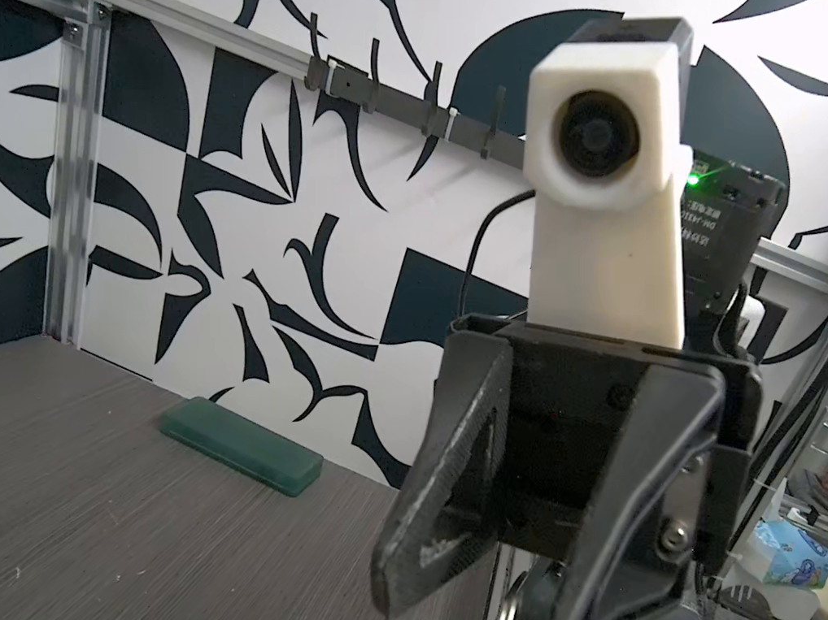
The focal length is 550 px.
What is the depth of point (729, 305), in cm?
26.0
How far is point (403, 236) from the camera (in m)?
0.726
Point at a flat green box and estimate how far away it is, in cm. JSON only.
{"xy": [241, 441], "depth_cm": 68.1}
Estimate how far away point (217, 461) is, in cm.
67.4
